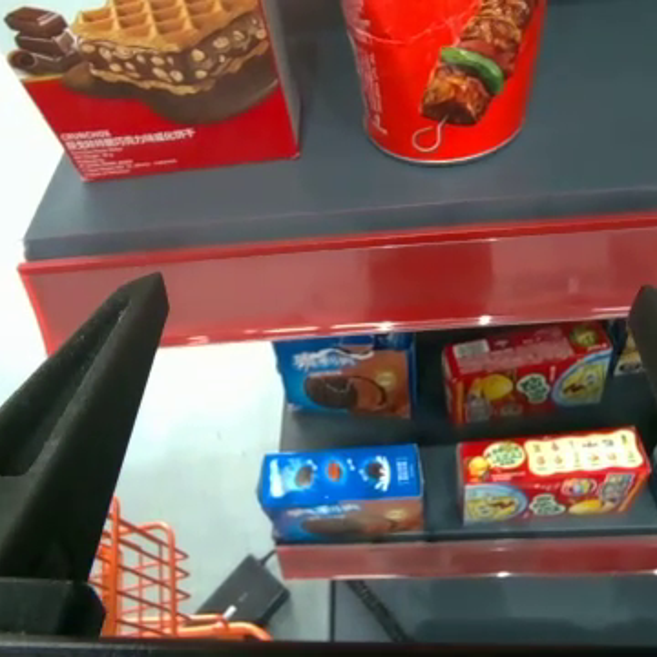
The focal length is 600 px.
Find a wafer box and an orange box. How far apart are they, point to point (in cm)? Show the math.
Wafer box: at (154, 75), depth ~ 22.0 cm
Orange box: at (572, 473), depth ~ 49.0 cm
Difference in the image plane ~ 33.2 cm
Depth difference = 49.0 - 22.0 = 27.0 cm
Total distance = sqrt(difference in the image plane**2 + depth difference**2) = sqrt(33.2**2 + 27.0**2) = 42.8 cm
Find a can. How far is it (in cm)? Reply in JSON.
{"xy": [446, 52], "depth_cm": 20.4}
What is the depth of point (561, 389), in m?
0.583
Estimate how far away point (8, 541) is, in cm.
7.0
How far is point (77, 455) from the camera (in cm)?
8.8
